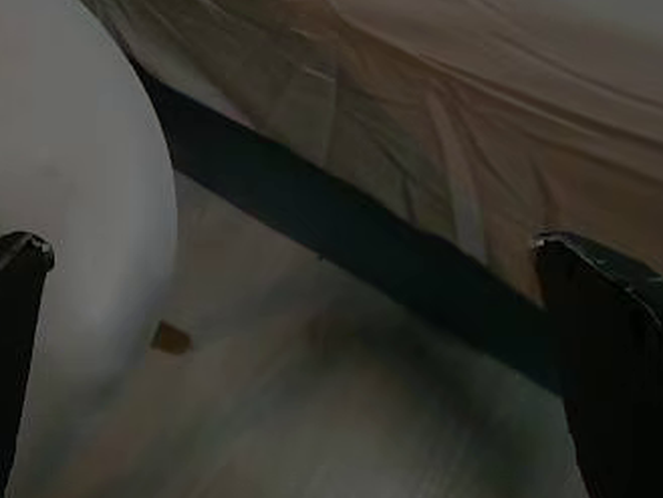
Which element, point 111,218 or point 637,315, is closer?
point 637,315

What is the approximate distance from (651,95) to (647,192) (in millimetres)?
60

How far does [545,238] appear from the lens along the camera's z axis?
0.11 m

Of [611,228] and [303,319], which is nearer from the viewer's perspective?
[611,228]

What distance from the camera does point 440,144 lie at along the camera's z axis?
0.48 metres

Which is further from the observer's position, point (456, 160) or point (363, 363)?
point (363, 363)

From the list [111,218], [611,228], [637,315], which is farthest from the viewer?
[611,228]

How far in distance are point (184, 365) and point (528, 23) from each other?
52.0 centimetres

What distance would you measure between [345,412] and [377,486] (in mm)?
71

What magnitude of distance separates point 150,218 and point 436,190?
0.21m

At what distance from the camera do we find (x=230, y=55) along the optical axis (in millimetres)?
508

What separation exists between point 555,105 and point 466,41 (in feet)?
0.17

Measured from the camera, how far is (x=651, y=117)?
39.0 cm

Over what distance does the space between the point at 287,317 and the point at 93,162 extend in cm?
48.1

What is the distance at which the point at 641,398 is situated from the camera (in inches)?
3.40

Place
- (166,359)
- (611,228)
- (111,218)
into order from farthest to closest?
(166,359) > (611,228) > (111,218)

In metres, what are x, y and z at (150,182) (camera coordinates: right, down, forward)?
(-0.082, -0.030, 0.363)

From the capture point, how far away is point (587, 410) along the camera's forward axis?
9.9cm

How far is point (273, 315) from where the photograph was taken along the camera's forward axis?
0.82m

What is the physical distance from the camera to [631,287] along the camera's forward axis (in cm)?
9.1

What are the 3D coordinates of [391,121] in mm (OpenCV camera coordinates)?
(35, -75, 483)

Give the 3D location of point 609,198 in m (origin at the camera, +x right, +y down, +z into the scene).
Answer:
(0.143, -0.027, 0.444)

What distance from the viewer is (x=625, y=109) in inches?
15.47
